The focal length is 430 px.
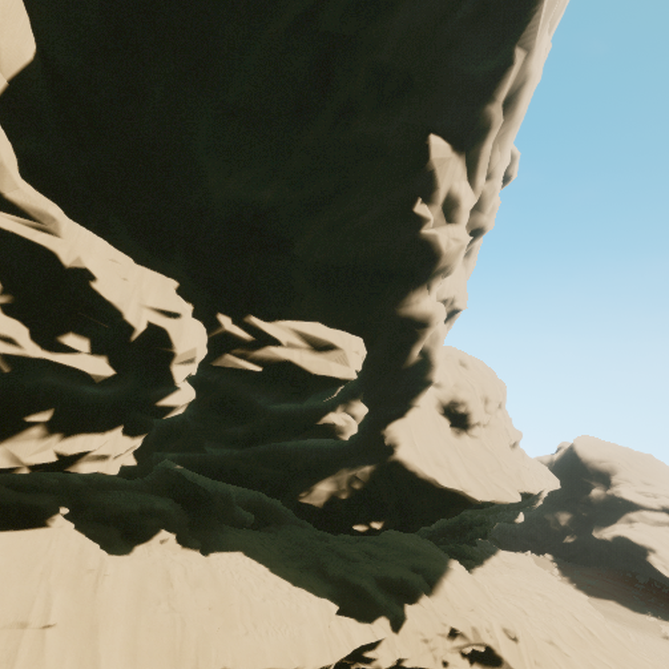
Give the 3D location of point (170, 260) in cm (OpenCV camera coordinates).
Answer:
(-655, -299, 1639)

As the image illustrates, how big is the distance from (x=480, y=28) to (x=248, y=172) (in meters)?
11.7

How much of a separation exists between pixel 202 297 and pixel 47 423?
666 centimetres

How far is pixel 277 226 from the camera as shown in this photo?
18842 millimetres

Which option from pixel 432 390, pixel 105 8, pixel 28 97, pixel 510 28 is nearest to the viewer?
pixel 28 97

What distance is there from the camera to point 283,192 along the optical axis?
18173 mm

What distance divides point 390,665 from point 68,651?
12.7m

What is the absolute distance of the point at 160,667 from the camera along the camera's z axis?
1087cm

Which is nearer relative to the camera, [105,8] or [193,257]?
[105,8]

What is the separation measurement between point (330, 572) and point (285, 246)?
51.6ft

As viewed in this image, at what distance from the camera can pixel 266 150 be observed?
667 inches

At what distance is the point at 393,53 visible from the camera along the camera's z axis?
17.3m

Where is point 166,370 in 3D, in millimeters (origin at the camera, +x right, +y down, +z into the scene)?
(-5073, 1059, 12540)

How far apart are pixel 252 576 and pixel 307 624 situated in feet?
11.5

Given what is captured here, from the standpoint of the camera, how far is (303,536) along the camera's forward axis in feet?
84.4

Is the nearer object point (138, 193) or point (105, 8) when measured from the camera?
point (105, 8)

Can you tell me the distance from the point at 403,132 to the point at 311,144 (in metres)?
4.52

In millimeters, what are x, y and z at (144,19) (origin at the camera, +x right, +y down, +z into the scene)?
(-5991, -9912, 12500)

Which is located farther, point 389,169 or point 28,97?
point 389,169

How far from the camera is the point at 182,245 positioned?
56.0 feet

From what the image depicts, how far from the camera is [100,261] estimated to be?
10.5 metres

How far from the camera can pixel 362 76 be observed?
17044 millimetres

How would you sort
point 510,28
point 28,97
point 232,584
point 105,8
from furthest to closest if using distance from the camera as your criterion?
point 510,28, point 232,584, point 105,8, point 28,97
